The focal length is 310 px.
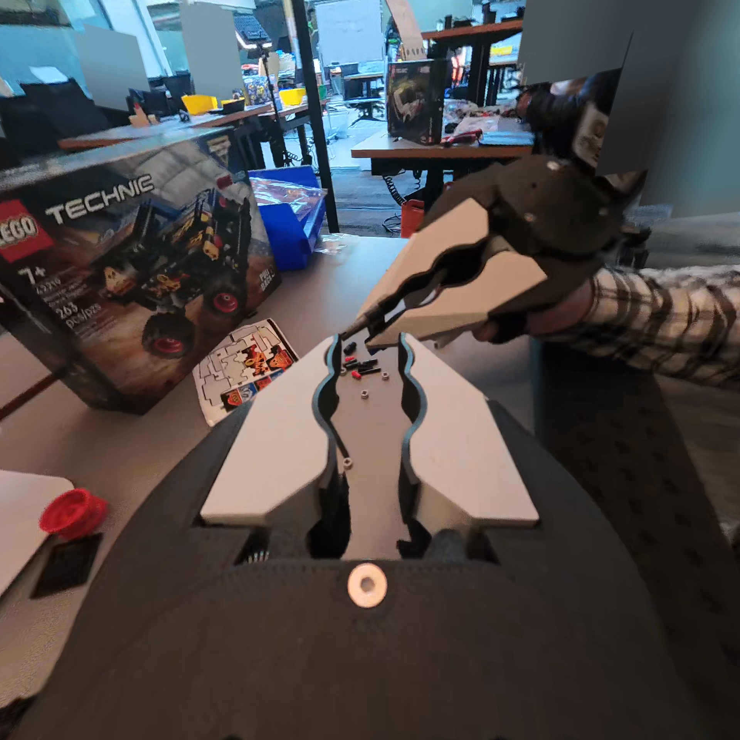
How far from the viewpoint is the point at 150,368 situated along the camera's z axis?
299 millimetres

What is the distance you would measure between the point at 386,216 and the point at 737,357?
2.709 m

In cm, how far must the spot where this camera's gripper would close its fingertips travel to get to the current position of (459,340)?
22.4

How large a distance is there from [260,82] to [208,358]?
3.183 meters

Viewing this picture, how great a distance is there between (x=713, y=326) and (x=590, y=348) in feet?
0.284

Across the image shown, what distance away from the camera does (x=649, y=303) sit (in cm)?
25.5

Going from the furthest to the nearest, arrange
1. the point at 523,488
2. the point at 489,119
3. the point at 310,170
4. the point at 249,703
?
the point at 489,119 > the point at 310,170 > the point at 523,488 > the point at 249,703

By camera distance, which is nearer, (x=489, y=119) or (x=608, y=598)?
(x=608, y=598)

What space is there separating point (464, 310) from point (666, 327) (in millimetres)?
226

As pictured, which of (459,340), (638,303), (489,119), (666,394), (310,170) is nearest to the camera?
(638,303)

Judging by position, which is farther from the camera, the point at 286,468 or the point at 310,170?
the point at 310,170

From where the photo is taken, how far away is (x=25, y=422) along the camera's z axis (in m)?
0.310

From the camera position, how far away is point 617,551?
0.057 metres

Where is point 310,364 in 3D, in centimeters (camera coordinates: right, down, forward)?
(-2.1, -0.2, 11.1)

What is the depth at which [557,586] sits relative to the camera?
52 millimetres

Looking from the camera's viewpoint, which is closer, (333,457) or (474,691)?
(474,691)

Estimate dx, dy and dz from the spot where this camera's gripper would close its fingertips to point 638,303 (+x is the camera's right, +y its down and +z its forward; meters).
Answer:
(0.220, -0.039, 0.103)

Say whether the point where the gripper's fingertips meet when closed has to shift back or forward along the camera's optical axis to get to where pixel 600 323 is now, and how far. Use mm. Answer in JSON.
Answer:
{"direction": "forward", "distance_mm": 106}

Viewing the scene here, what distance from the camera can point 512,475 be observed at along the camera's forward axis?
0.234ft

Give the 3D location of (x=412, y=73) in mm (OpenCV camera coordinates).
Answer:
(174, -1217, 1272)

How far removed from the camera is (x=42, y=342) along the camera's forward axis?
0.246 metres

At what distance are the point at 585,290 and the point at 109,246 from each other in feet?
1.228

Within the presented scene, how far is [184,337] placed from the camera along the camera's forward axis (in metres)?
0.328

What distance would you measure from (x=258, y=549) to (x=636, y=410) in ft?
0.969

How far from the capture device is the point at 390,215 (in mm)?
2651

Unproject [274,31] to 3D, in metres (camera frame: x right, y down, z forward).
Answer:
(-1.421, -5.050, 4.625)

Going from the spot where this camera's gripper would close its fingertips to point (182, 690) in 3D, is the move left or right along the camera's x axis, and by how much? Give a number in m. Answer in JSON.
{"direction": "left", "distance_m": 0.024}
